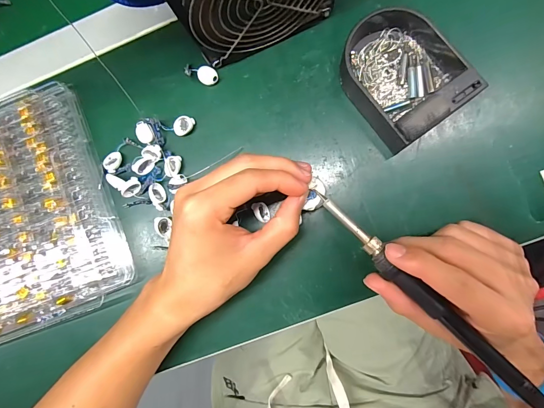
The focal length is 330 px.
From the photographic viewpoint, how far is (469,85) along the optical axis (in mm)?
244

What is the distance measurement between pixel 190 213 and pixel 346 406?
1.092ft

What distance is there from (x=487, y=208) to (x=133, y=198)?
0.988ft

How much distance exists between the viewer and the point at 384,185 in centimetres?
27.8

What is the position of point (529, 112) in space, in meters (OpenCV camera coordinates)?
(0.209, -0.075, 0.265)

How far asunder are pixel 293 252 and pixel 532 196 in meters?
0.197

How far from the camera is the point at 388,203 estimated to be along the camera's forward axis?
0.278m

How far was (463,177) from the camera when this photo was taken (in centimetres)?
27.1

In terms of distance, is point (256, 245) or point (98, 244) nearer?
point (256, 245)

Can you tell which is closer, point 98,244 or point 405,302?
point 405,302

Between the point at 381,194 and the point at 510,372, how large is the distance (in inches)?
5.71

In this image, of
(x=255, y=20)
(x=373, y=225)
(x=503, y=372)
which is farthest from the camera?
(x=373, y=225)

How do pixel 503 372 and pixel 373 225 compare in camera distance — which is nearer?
pixel 503 372

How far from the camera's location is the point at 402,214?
276mm

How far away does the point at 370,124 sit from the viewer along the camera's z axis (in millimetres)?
279

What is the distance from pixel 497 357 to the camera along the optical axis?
218 millimetres

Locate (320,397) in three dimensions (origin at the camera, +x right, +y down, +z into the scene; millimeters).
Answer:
(62, 247, 429)

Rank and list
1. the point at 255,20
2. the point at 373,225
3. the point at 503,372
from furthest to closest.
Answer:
the point at 373,225
the point at 255,20
the point at 503,372

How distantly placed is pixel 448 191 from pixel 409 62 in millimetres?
112

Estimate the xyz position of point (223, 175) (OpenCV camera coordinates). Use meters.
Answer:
(-0.033, -0.020, 0.221)

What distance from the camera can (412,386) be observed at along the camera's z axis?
39.8 cm

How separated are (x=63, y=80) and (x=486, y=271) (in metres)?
0.378

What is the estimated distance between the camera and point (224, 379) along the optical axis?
559 mm
